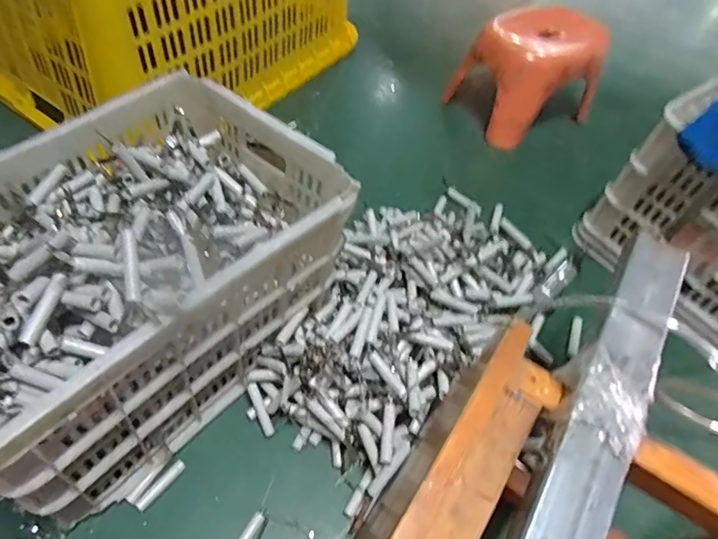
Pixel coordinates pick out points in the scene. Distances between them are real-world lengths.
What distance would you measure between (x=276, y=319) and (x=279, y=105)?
688 mm

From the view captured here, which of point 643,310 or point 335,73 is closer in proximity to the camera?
point 643,310

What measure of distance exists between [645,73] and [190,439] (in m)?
1.737

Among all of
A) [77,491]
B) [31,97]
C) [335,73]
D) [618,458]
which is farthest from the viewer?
[335,73]

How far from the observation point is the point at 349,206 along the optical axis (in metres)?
0.636

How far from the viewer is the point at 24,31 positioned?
3.051ft

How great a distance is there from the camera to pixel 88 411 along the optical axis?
1.534ft

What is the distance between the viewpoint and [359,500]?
660 millimetres

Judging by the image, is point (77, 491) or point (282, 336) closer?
point (77, 491)

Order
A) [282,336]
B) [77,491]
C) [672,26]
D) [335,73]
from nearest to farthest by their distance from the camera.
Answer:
[77,491]
[282,336]
[335,73]
[672,26]

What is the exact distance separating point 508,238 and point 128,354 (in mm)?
754

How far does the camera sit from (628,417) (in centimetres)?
47.0

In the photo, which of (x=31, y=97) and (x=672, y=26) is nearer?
(x=31, y=97)

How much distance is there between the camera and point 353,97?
1.252 m

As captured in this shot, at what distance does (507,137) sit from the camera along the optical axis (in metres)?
1.196

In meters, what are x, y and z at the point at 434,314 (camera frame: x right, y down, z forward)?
(0.119, 0.074, 0.831)

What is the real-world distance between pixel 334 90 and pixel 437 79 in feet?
0.981

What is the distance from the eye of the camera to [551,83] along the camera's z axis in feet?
3.689

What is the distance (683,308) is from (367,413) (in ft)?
2.075

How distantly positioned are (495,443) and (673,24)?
6.689 feet

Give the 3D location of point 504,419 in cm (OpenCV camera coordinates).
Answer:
(13.6, 14.4, 49.3)

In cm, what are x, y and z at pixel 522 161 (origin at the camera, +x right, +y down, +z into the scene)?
(36.9, -24.8, 121.9)

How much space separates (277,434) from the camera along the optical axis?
69.7 centimetres
